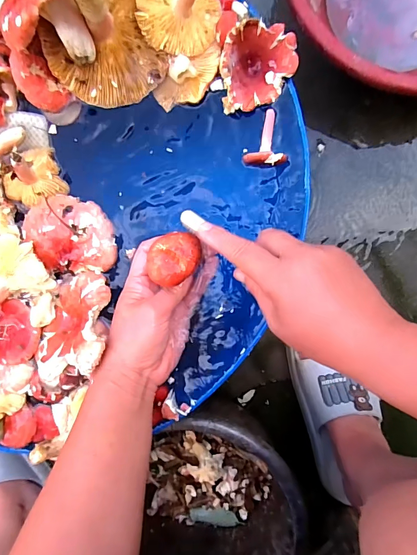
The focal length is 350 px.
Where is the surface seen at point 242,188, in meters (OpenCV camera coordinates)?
(0.034, -0.089, 0.350)

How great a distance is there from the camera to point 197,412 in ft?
1.671

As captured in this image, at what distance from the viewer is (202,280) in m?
0.359

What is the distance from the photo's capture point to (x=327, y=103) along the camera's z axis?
517mm

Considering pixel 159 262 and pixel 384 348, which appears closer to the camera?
pixel 384 348

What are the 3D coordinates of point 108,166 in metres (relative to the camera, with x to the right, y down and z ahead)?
(-0.101, -0.112, 0.359)

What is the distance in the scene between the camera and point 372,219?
527mm

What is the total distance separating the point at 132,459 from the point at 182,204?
0.782 feet

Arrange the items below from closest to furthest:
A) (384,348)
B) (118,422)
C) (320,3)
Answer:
(384,348) < (118,422) < (320,3)

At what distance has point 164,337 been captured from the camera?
0.333 m

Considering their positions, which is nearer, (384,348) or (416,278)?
(384,348)

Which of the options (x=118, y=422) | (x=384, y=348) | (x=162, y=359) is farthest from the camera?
(x=162, y=359)

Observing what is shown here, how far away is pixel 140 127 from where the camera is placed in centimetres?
35.8

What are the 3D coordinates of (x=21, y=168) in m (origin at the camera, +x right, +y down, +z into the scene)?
(-0.177, -0.103, 0.333)

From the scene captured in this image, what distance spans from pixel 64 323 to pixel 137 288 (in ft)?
0.283

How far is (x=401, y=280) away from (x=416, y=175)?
0.155 m

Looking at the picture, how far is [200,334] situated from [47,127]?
26.4 centimetres

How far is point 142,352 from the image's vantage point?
32.2 cm

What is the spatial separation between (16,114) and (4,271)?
162 mm

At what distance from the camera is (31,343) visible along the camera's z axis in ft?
1.222

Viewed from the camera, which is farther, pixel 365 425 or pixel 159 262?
pixel 365 425

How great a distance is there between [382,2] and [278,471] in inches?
25.52

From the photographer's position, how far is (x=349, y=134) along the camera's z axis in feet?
1.720
